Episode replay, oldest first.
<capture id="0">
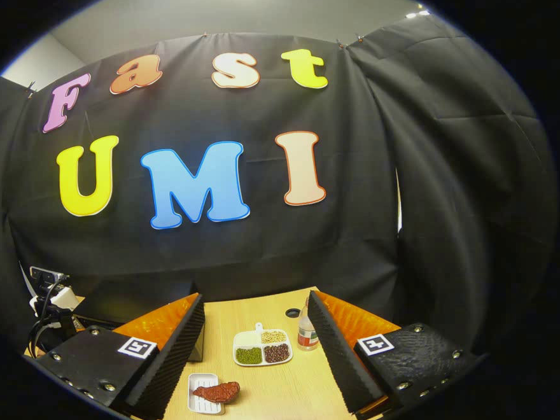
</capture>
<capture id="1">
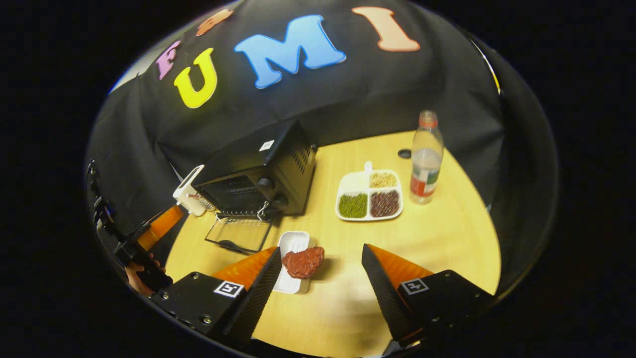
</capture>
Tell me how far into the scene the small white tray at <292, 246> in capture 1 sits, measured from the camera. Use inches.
The depth is 13 inches.
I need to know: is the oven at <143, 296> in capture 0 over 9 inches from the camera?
Yes
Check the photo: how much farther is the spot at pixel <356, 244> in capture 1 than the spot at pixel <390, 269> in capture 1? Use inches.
Roughly 8 inches.
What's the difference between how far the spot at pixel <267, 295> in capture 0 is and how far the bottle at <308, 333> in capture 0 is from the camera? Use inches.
by 13 inches
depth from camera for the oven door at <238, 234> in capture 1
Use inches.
Maybe 17 inches.
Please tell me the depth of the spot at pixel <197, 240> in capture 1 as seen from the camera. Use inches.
The camera is 20 inches from the spot at pixel <197, 240> in capture 1.
